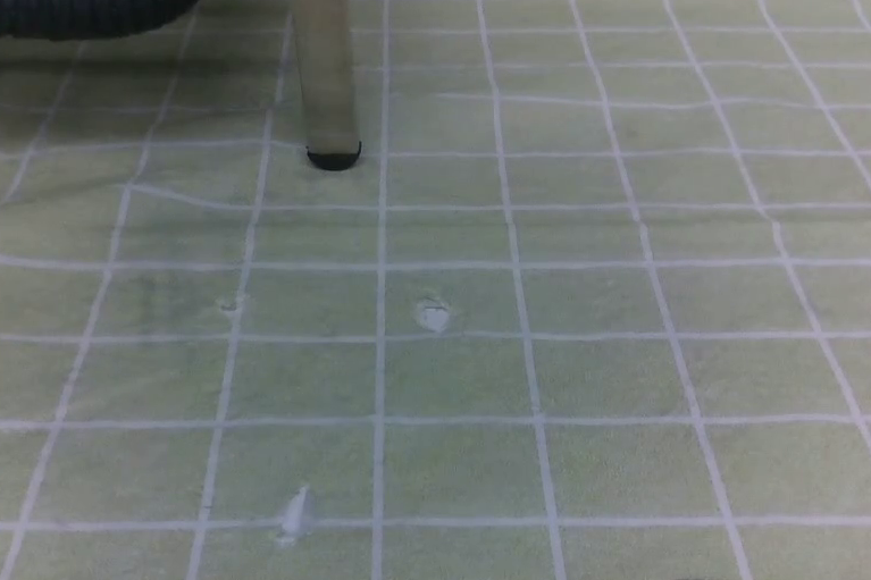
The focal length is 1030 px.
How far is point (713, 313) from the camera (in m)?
0.311
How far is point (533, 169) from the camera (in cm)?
36.9
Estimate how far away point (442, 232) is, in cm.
34.2
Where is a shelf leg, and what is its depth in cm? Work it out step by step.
Pixel: (328, 98)
Endpoints: (298, 78), (354, 74)
Span in pixels = sqrt((354 - 298)^2 + (78 - 74)^2) = 56 px
True span ≈ 1.9 cm
Depth = focal length * true span / span in pixels = 1030 * 1.9 / 56 = 34.9 cm
